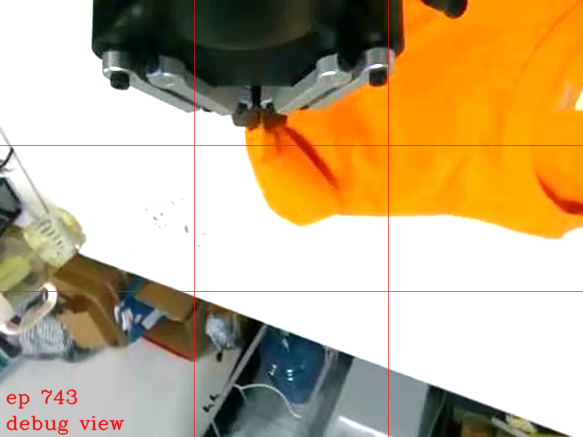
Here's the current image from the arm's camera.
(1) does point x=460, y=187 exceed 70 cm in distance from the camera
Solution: No
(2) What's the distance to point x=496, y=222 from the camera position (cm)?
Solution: 31 cm
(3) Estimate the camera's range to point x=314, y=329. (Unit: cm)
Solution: 53 cm
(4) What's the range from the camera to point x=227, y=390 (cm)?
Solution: 155 cm
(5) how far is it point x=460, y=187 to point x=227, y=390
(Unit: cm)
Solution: 149 cm
